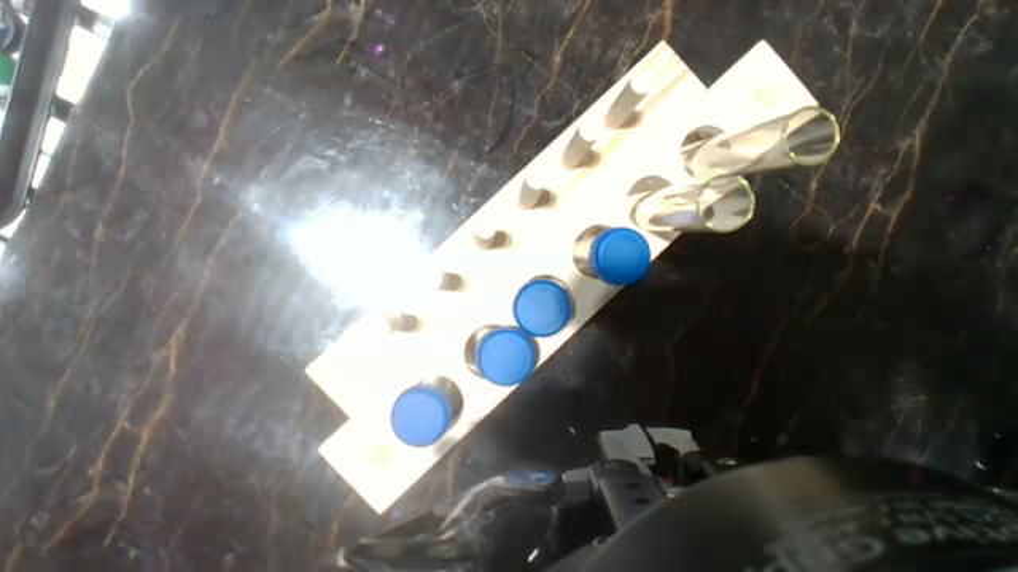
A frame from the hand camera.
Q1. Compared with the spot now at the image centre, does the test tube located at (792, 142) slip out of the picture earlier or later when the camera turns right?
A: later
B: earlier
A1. A

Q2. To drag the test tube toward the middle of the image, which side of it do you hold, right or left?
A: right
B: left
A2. B

